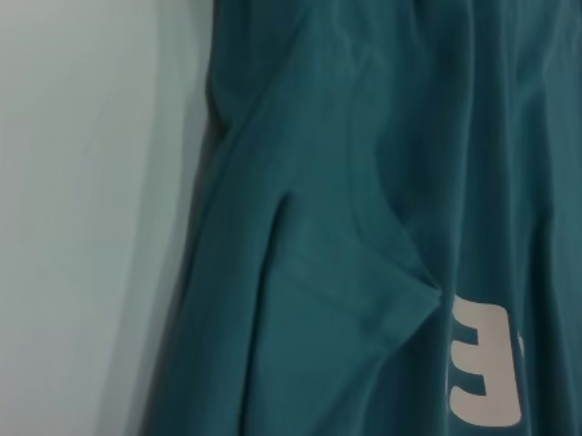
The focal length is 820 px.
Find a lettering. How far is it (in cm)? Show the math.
Pixel: (483, 368)
Endpoints: (485, 425), (488, 303)
Apparent size = √((488 − 485)² + (425 − 303)²) = 122 px
Actual size ≈ 5.4 cm
Depth = focal length × actual size / apparent size = 820 × 5.4 / 122 = 36.3 cm
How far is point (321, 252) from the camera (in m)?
0.255
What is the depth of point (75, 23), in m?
0.196
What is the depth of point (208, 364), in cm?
19.8
